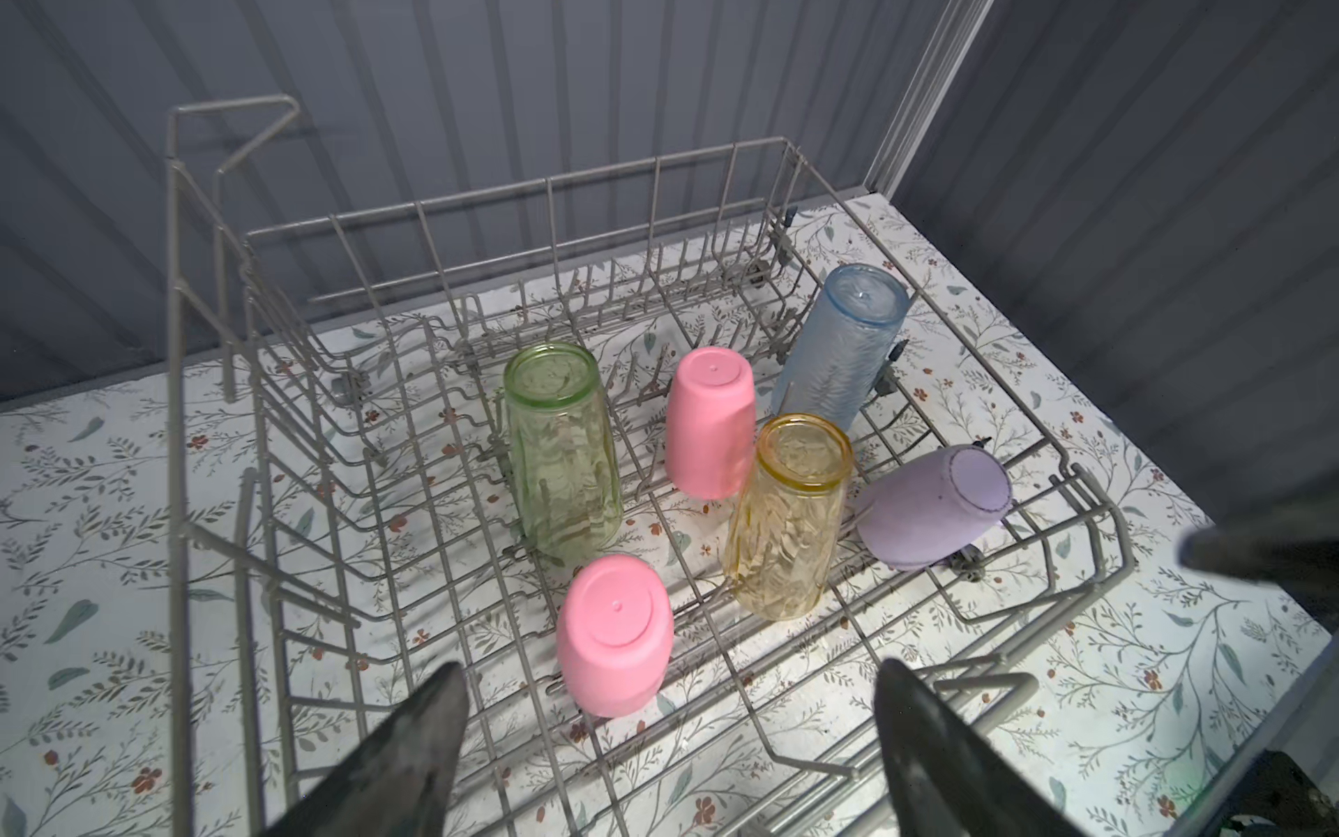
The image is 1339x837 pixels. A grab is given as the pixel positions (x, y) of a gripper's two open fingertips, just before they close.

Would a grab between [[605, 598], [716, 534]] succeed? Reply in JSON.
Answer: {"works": false, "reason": "finger_hits_object"}

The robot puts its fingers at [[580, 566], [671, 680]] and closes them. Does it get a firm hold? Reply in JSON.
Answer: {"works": true}

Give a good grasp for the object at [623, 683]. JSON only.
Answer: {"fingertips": [[543, 629], [683, 642]]}

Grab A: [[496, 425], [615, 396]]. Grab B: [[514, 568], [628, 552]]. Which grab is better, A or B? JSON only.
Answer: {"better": "A", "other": "misses"}

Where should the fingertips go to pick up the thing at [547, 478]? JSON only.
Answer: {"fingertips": [[499, 437], [616, 401]]}

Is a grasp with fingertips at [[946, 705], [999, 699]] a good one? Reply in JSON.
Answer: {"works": false, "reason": "finger_hits_object"}

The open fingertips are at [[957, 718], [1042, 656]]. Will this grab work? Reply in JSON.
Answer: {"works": false, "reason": "finger_hits_object"}

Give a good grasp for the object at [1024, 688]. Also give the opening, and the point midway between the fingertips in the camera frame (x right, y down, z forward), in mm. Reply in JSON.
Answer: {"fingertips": [[953, 670], [995, 735]], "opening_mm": 29, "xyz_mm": [147, 128, 227]}

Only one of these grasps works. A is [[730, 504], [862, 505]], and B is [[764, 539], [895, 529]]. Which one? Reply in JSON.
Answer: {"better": "A", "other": "slips"}

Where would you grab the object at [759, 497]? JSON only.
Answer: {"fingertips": [[739, 437], [845, 536]]}

